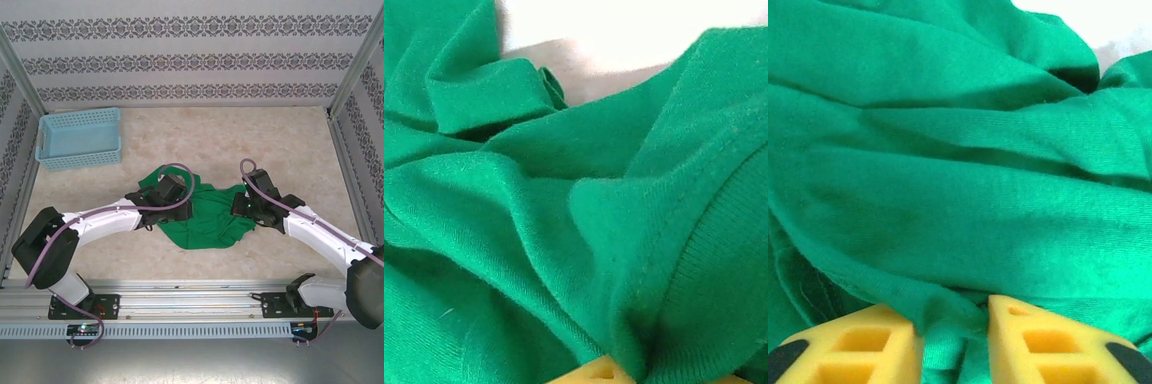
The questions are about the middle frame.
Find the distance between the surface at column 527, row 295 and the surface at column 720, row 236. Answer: 62 millimetres
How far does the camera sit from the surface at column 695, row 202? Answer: 82 millimetres
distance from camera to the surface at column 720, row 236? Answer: 79 millimetres
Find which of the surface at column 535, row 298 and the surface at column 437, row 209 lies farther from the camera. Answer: the surface at column 437, row 209
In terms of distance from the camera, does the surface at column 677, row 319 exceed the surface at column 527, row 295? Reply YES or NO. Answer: NO
